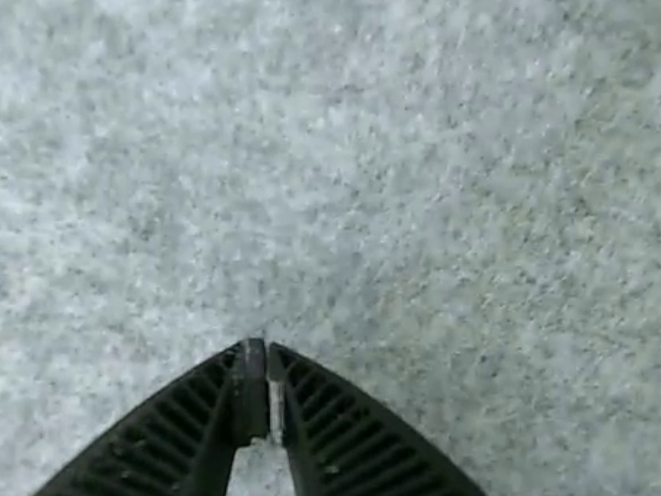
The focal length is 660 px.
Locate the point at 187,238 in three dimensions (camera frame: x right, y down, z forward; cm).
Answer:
(-2.7, -0.2, 12.3)

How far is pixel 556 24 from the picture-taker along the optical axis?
0.12 metres

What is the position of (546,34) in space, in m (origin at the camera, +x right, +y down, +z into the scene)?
(0.040, -0.039, 0.125)

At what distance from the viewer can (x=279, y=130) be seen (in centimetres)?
12.2

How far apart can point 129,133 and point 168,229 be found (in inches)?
0.74

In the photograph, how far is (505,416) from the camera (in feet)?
0.45

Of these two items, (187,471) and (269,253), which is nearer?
(187,471)

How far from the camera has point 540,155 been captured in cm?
13.0

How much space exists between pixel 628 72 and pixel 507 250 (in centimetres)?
4.0

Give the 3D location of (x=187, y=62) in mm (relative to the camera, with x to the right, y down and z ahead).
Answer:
(-26, -33, 118)

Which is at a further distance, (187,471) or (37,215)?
(37,215)

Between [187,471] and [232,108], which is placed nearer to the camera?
[187,471]

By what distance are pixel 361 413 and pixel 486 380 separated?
4.1 cm

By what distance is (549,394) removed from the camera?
138 mm

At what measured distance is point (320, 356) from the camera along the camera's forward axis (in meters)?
0.13

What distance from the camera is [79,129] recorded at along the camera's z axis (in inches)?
4.63

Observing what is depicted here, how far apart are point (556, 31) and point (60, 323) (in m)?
0.11

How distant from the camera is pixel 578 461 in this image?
14.1cm

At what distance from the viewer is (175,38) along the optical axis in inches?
4.60

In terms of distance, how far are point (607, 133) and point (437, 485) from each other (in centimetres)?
7.8

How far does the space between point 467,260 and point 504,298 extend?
0.43 inches
